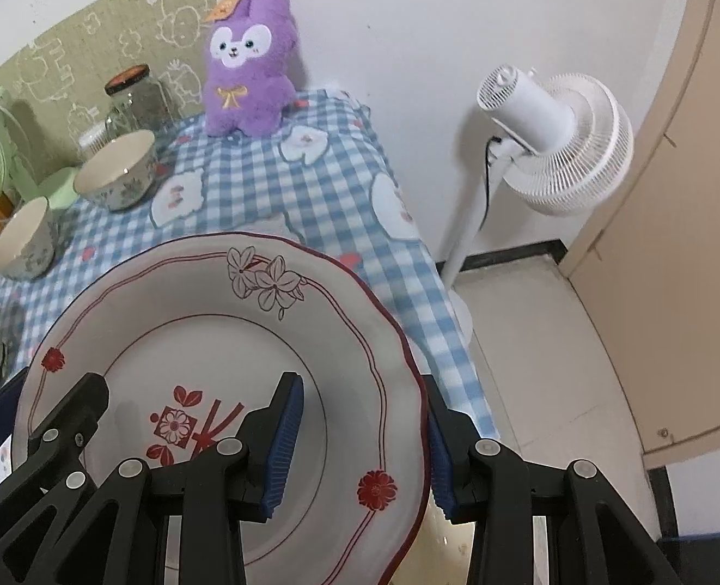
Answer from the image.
I want to know how far point (501,341) is from point (377,361). (Unit: cm)
about 107.1 centimetres
I want to know how far point (161,343) is from point (451,445). (Unit: cm)
about 13.3 centimetres
I want to know how far point (78,272) is from point (319,214). (Unit: cm)
about 30.8 centimetres
Of point (377,361) and point (501,341), is the latter farther from the camera?
yes
Guess how far point (585,438) is from the lens. (Unit: cm)
about 85.9 centimetres
farther from camera: point (78,272) or point (451,445)?
point (78,272)
Which is nearer in depth, point (319,214) or point (161,343)?
point (161,343)
